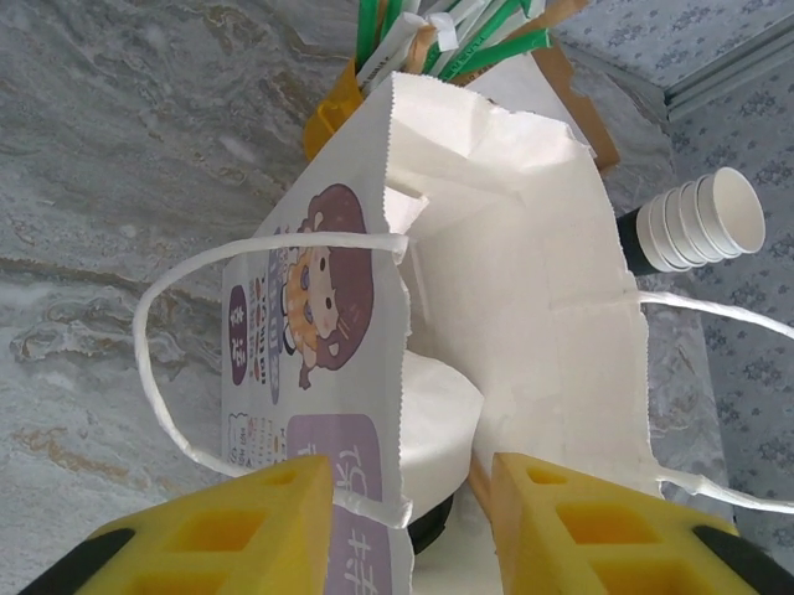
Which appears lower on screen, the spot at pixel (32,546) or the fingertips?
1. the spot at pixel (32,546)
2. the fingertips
1.
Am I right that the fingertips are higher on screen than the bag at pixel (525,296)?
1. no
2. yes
1.
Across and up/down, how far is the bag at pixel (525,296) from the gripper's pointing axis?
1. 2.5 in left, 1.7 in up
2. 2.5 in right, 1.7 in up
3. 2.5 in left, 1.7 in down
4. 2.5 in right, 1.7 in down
4.
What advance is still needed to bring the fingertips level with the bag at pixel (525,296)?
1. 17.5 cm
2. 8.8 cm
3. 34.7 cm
1.
